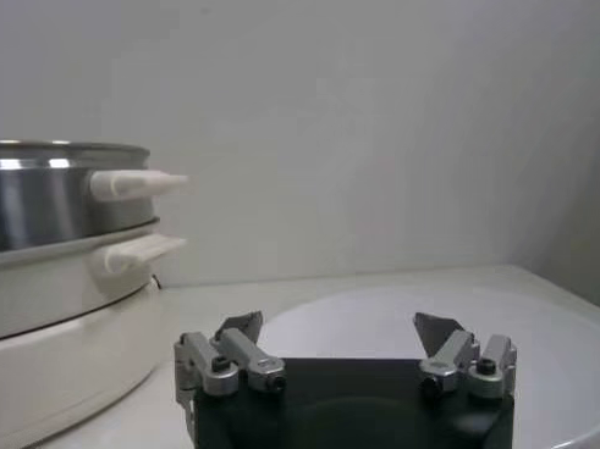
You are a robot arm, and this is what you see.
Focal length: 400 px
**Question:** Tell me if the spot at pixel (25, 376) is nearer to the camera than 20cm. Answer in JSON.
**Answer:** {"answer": false}

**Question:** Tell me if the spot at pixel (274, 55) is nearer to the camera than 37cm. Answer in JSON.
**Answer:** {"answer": false}

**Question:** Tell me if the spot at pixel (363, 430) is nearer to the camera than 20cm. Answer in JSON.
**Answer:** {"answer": true}

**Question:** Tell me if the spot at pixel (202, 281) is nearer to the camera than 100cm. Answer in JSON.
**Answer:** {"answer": true}

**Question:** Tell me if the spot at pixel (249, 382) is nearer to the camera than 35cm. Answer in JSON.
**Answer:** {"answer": true}

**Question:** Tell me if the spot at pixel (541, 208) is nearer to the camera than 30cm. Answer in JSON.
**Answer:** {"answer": false}

